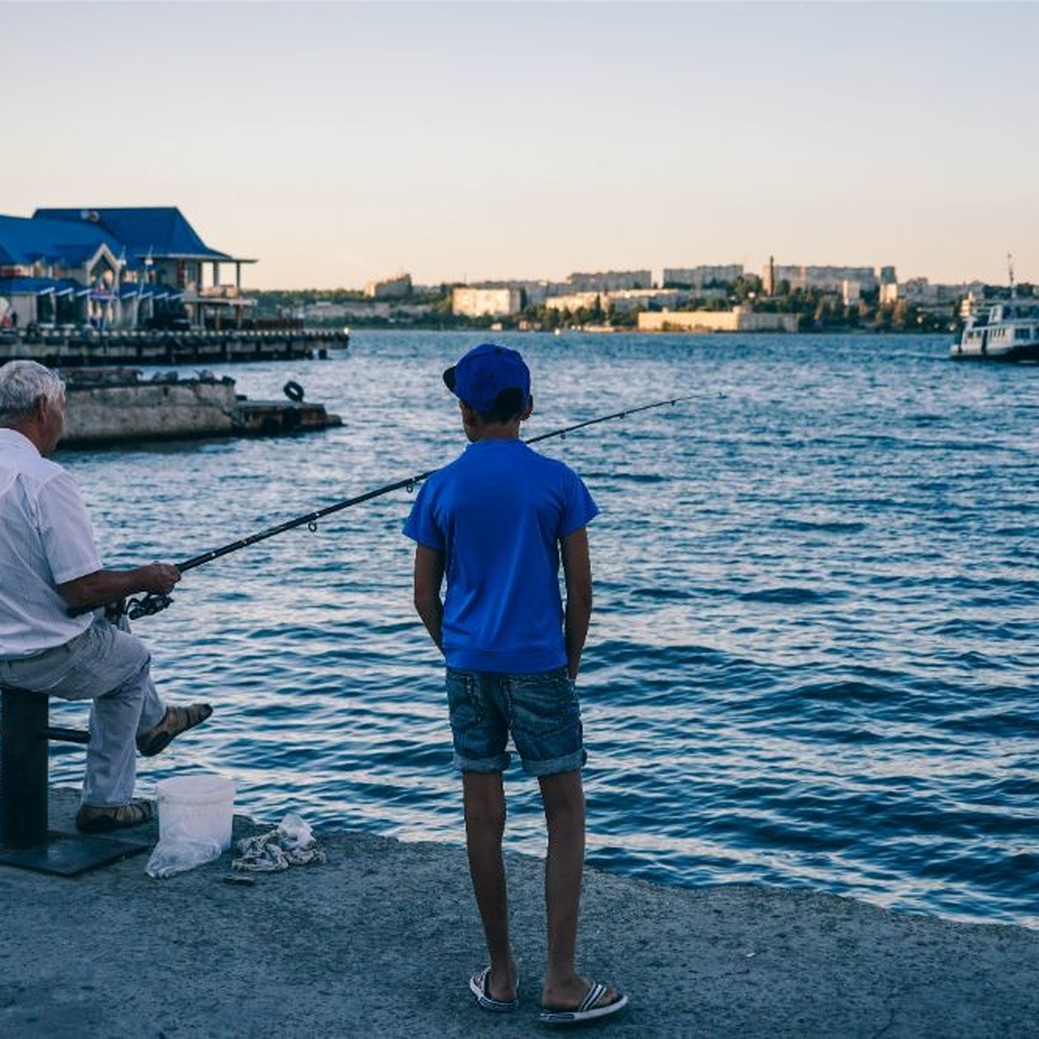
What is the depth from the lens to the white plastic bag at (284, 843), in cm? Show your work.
Edge pixels: (231, 862), (318, 843)
Real size across the line of sight ≈ 32.3 cm
Apparent size = √((318 - 231)² + (862 - 843)²) = 89 px
Focal length ≈ 1570 px
Depth = focal length × real size / apparent size = 1570 × 32.3 / 89 = 569.8 cm
